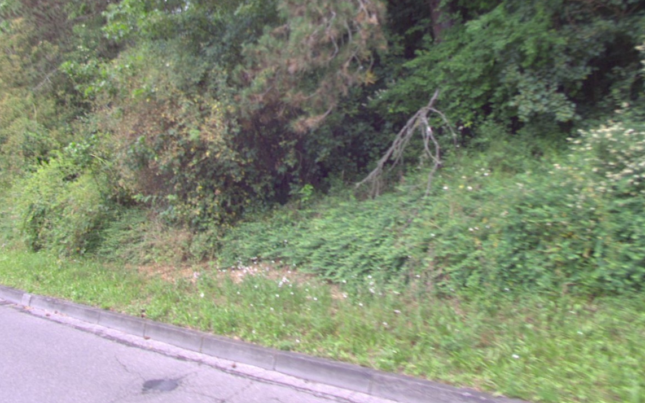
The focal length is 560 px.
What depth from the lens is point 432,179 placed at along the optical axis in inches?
287

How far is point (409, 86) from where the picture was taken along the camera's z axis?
8170 mm

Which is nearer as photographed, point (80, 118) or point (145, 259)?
point (145, 259)

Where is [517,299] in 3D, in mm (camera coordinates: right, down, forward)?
(1782, 874, 5341)

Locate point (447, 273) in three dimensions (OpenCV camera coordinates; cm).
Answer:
(128, 72, 590)

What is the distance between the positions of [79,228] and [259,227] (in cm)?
365

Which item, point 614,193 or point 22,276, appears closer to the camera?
point 614,193

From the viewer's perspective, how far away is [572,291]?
528 cm

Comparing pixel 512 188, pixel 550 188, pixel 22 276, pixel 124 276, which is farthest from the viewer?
pixel 22 276

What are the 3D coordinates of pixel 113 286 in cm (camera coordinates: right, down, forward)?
(-304, 120, 797)

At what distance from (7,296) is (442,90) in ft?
24.0

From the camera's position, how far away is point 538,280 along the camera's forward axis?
17.9ft

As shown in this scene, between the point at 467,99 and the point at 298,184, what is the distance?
130 inches

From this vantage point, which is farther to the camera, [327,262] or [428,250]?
[327,262]

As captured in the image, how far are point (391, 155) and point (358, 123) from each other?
0.77m

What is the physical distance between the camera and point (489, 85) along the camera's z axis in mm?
7700

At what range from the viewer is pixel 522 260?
5520 mm

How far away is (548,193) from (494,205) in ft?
1.98

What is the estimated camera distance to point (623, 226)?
5315mm

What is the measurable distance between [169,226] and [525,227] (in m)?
5.29

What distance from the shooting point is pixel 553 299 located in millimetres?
5295

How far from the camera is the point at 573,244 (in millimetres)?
5462

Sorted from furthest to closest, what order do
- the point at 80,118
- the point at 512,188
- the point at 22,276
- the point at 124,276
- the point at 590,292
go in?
the point at 80,118 → the point at 22,276 → the point at 124,276 → the point at 512,188 → the point at 590,292
